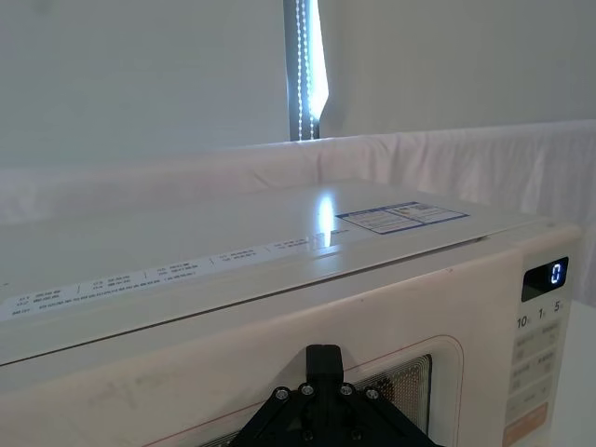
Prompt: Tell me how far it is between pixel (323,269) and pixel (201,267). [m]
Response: 0.07 metres

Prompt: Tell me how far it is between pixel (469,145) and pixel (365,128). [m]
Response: 0.22 metres

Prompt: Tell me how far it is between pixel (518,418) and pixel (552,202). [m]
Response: 0.67 metres

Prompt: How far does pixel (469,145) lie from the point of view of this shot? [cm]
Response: 67 centimetres

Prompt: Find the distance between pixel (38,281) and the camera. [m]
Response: 0.21 metres

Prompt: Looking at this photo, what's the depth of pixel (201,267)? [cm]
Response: 22 centimetres

